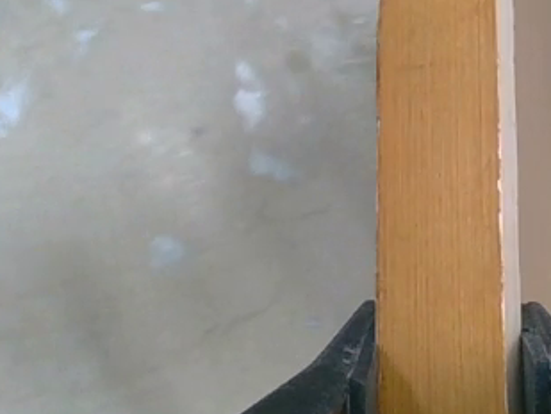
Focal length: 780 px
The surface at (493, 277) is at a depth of 11.0cm.
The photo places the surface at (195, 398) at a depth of 40.8cm.
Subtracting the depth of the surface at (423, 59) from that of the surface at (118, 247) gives 30.2cm.
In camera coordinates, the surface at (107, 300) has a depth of 42.0cm.
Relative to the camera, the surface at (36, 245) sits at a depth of 42.6cm.
